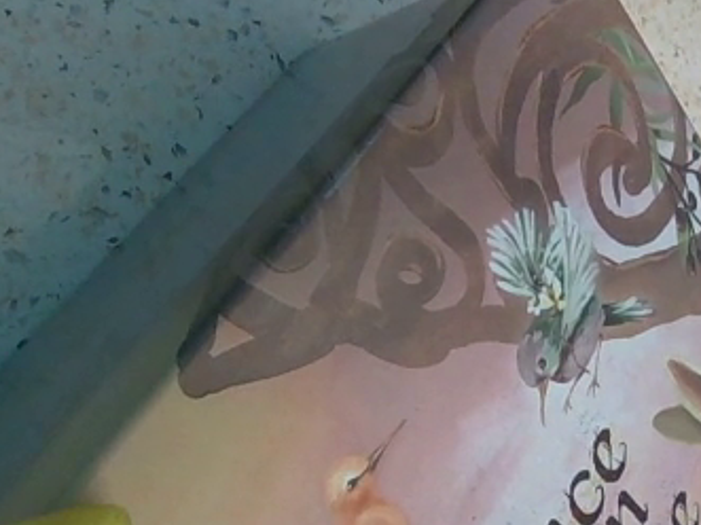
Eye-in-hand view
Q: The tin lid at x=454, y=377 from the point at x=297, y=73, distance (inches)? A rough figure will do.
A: Just about 4 in.
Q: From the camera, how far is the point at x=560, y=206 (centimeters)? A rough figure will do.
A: About 15 cm from the camera.
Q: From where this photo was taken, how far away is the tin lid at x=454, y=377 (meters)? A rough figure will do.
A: I'd estimate 0.13 m.
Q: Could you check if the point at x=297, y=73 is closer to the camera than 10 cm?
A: no
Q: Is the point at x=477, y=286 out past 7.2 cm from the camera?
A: yes
